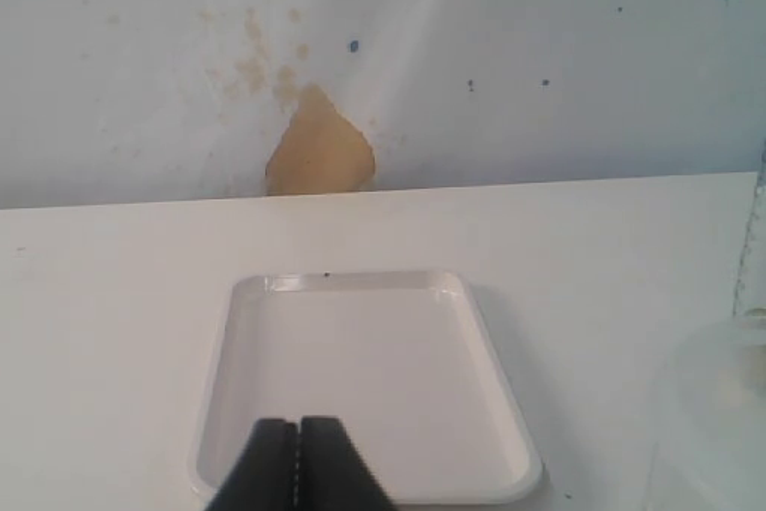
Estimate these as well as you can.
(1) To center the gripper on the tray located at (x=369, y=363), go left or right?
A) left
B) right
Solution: B
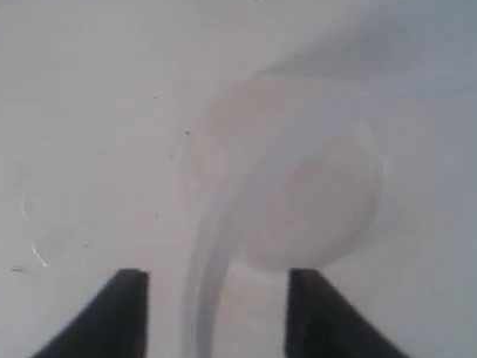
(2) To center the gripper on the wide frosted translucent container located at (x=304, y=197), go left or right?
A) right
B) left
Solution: A
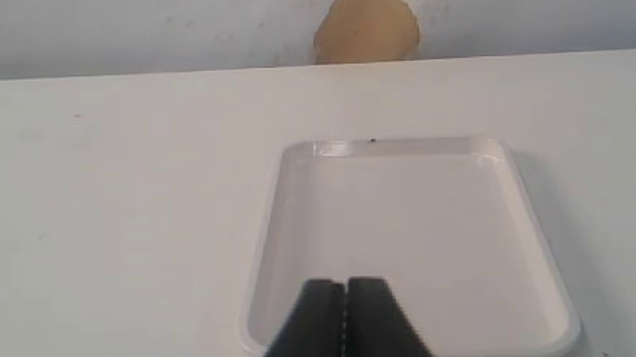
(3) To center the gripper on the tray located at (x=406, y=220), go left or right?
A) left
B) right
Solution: B
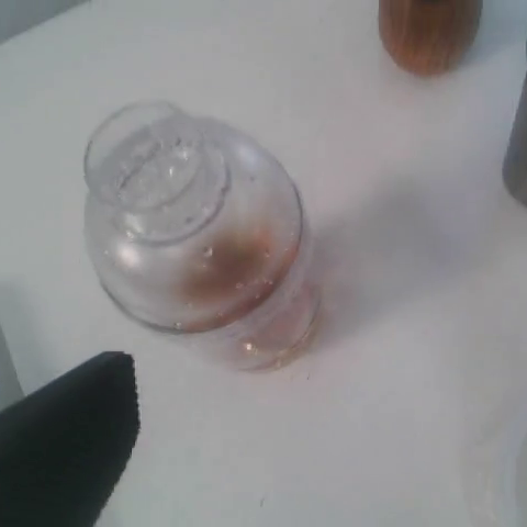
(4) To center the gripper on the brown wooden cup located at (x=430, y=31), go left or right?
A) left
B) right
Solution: B
